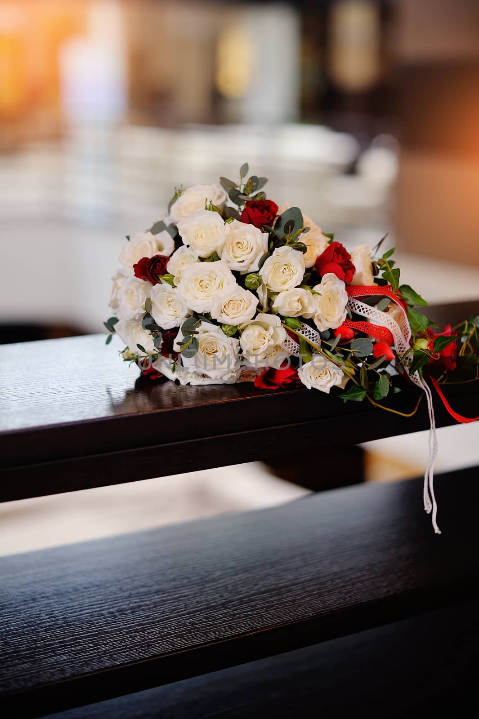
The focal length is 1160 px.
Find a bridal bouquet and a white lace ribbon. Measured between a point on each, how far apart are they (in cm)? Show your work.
Bridal bouquet: pixel (275, 305), depth ≈ 111.3 cm
White lace ribbon: pixel (415, 377), depth ≈ 116.6 cm
Difference in the image plane ≈ 15.9 cm
Depth difference = 116.6 - 111.3 = 5.3 cm
Total distance = sqrt(difference in the image plane^2 + depth difference^2) = sqrt(15.9^2 + 5.3^2) = 16.8 cm
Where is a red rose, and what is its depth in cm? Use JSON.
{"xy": [278, 378], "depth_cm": 113.6}
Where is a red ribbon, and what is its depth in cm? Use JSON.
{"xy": [373, 291], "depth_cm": 116.1}
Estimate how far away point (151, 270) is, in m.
1.132
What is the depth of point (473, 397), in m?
1.224
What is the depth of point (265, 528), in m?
1.439
